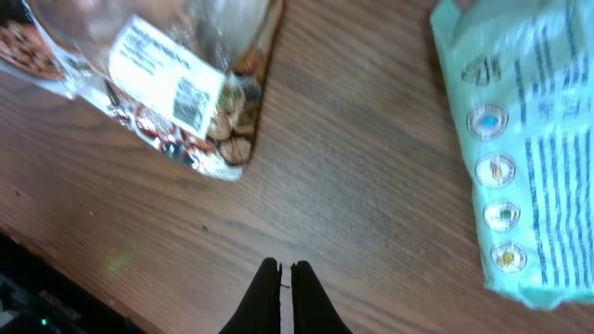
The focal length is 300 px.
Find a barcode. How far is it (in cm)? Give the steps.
Location: (192, 98)
Opposite edges: (175, 97), (207, 110)
Span in pixels = √((207 - 175)² + (110 - 97)²) = 35 px
Real span ≈ 1.5 cm
Depth = focal length × real span / span in pixels = 300 × 1.5 / 35 = 12.9 cm
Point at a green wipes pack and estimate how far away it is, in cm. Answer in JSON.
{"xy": [516, 44], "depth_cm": 9.6}
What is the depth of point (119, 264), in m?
0.265
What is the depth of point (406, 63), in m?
0.126
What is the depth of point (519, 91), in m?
0.098
